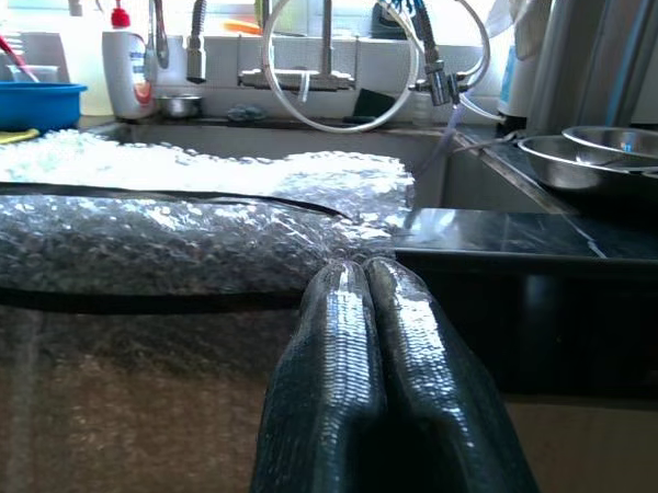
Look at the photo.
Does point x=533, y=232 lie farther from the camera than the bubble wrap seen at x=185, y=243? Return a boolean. True
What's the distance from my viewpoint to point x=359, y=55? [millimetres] 704 millimetres.
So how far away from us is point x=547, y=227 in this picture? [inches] 11.8 inches.
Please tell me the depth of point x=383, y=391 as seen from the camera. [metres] 0.060 metres.
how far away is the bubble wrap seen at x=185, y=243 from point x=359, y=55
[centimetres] 57.1 centimetres.
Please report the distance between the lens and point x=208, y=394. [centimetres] 26.6 centimetres.
